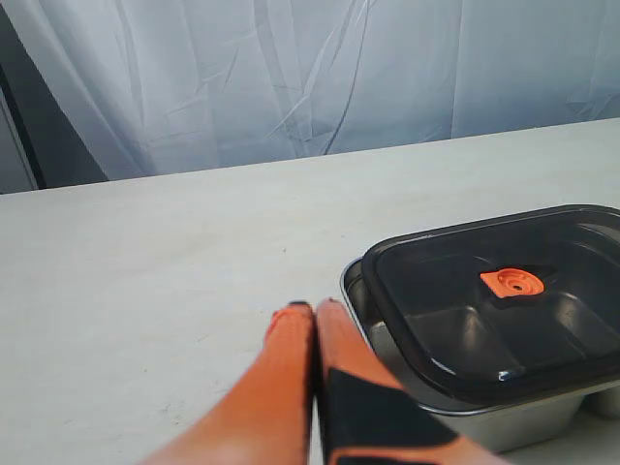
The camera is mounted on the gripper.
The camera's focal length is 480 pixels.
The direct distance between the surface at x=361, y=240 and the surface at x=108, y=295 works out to 250 mm.
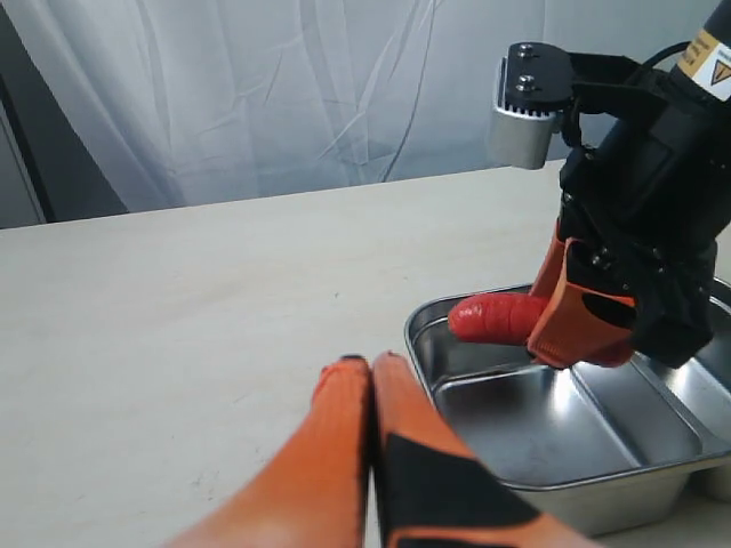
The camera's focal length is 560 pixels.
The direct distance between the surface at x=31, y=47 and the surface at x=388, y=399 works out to 719 mm.
